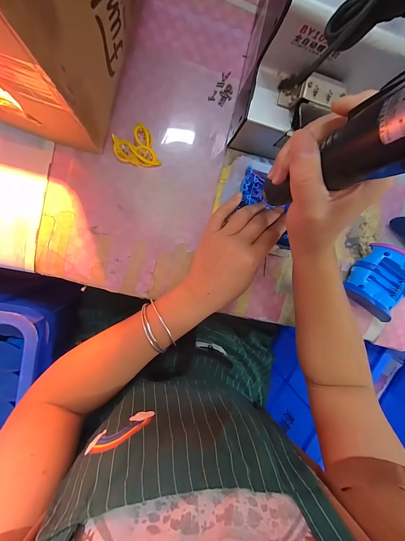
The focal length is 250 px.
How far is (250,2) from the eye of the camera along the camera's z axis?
1.035ft

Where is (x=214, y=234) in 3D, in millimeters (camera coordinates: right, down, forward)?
(13, -41, 287)

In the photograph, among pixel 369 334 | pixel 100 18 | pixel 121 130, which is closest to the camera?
pixel 100 18

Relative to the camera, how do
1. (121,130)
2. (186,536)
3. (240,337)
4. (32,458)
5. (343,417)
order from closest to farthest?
(186,536)
(32,458)
(343,417)
(121,130)
(240,337)

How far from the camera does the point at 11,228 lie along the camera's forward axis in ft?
1.007

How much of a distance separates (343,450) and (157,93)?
45.7 centimetres

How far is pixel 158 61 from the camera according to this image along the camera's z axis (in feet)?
1.018

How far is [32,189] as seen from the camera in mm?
304

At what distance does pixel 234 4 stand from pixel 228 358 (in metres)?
0.496

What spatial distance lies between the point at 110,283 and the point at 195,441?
0.208m

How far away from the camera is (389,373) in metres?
0.869

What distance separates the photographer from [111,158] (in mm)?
314

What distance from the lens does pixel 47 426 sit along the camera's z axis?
0.812ft

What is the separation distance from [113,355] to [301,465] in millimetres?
220

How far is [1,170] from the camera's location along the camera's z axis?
29.8cm

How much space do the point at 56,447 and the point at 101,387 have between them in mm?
64

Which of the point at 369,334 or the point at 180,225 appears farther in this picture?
the point at 369,334

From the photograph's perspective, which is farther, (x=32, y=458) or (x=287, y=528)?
(x=32, y=458)

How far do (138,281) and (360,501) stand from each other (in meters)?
0.305

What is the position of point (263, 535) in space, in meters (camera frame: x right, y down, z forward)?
(0.043, 0.184, 0.176)

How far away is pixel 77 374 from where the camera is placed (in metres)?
0.289

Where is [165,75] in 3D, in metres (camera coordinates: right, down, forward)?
(-0.046, -0.243, 0.314)

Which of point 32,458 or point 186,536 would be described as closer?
point 186,536
